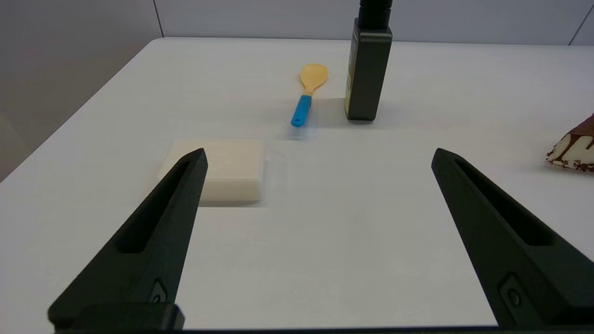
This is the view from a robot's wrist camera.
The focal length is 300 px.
Q1. what depth is the bottle at column 367, row 69 at
A1. Around 315mm

Q2. Depth estimate for the spot at pixel column 406, row 272, please.
A2. Around 211mm

Q3. Nearer to camera: the spot at pixel column 222, row 51, or the spot at pixel column 526, row 195?
A3. The spot at pixel column 526, row 195

Q4. I wonder if the spot at pixel column 44, row 30 is further away from the camera than the spot at pixel column 273, row 170. Reply YES or NO.
A4. YES

Q5. Tell me how far into the scene the spot at pixel column 232, row 262 sits, measured from the camera.
A5. Around 214mm

Q6. How much distance separates the camera from the spot at pixel column 581, row 209?
A6. Around 260mm

Q7. Estimate the real-world distance between the spot at pixel column 406, row 272 and the bottle at column 367, row 69.
A7. Around 207mm

